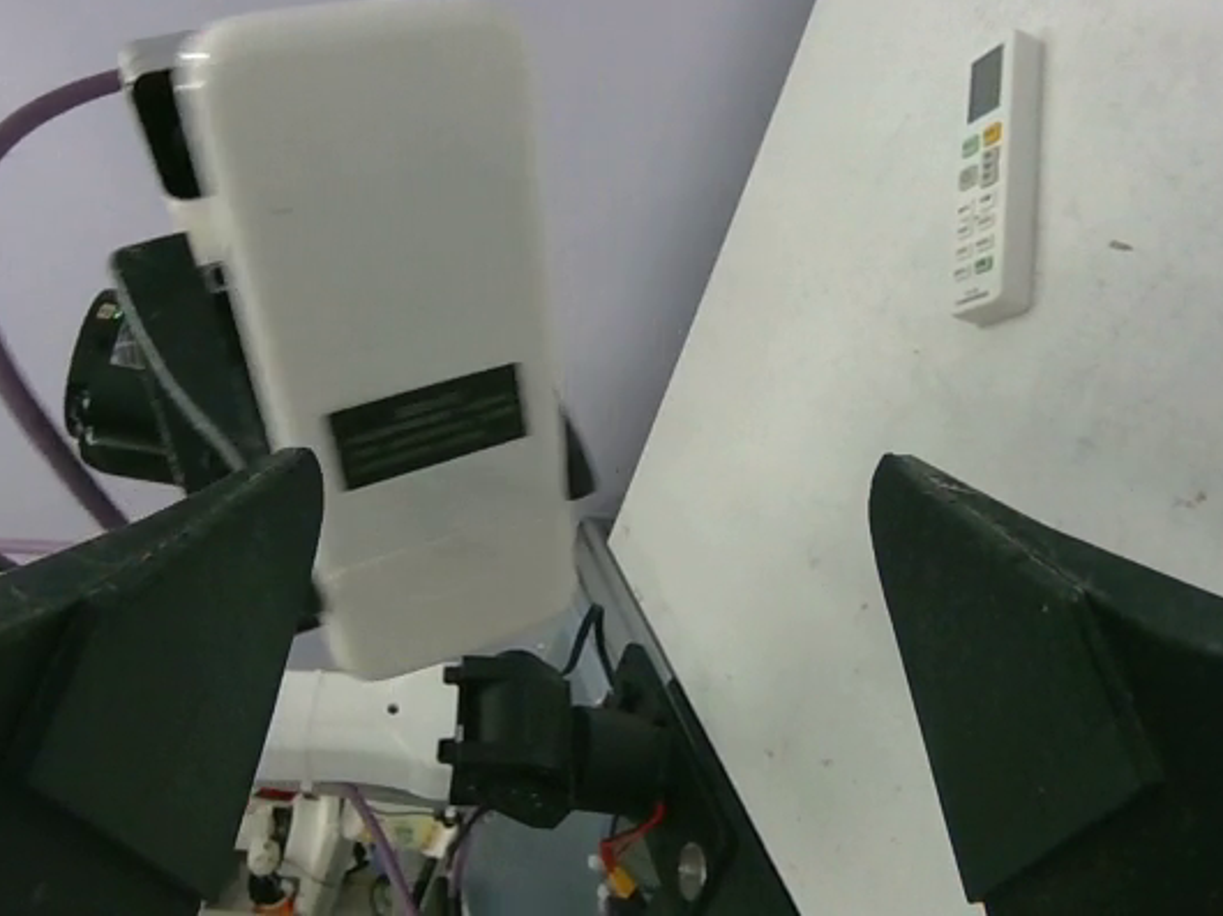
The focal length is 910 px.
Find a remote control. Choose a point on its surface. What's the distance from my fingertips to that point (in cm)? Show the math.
Where the fingertips would meet: pixel (593, 474), depth: about 14.9 cm
Remote control: pixel (993, 188), depth: about 42.7 cm
Ahead = object depth - fingertip depth = 42.7 - 14.9 = 27.8 cm
Right of the fingertips: about 18.3 cm
Down from the fingertips: about -10.0 cm
Distance = sqrt(ahead^2 + right^2 + down^2) = sqrt(27.8^2 + 18.3^2 + (-10.0)^2) = 34.8 cm
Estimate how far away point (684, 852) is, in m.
0.531
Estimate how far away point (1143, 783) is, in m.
0.074
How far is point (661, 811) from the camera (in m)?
0.565
